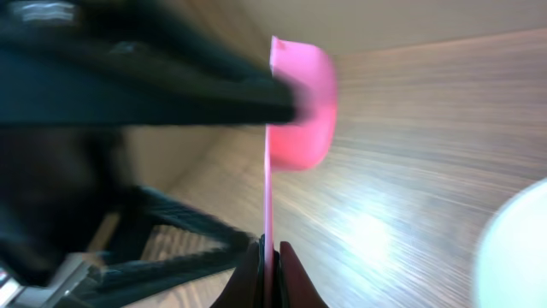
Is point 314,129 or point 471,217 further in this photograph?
point 471,217

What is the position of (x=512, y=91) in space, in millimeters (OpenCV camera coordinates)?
(290, -75, 330)

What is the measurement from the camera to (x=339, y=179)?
1.350ft

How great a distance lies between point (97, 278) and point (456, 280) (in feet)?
0.916

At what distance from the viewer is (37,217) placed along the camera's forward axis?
0.097 m

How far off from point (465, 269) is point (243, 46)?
2.448ft

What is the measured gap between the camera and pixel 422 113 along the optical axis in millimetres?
394

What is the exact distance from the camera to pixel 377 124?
0.438 metres

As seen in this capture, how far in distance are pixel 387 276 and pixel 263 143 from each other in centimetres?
39.3

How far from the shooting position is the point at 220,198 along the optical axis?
58.1 centimetres

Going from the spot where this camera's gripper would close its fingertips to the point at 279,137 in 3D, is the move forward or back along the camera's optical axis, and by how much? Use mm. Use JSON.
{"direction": "forward", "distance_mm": 23}

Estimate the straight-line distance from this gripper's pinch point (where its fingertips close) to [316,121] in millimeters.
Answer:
59

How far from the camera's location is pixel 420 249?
28.1cm

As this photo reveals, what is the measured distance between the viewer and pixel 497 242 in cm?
16.2

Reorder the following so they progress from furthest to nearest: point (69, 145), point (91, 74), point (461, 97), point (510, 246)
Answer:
point (461, 97)
point (510, 246)
point (69, 145)
point (91, 74)

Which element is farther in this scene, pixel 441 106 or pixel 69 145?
pixel 441 106

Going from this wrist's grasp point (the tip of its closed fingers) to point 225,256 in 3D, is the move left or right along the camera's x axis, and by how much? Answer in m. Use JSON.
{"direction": "left", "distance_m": 0.023}

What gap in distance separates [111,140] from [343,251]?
28.7cm

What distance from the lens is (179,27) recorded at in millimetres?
84

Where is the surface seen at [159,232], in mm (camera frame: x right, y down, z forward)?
(-62, 44, 154)

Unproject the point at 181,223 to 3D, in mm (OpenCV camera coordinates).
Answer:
(-50, 39, 155)

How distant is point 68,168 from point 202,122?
2.98 inches

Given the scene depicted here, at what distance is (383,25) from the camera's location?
0.514 meters

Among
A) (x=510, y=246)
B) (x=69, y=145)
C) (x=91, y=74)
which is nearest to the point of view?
(x=91, y=74)

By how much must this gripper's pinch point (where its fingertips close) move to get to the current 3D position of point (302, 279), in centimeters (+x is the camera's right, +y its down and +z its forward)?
(0.8, -0.4, -2.7)

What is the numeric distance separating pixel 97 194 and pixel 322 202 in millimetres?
316

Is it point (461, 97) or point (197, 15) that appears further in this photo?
point (197, 15)
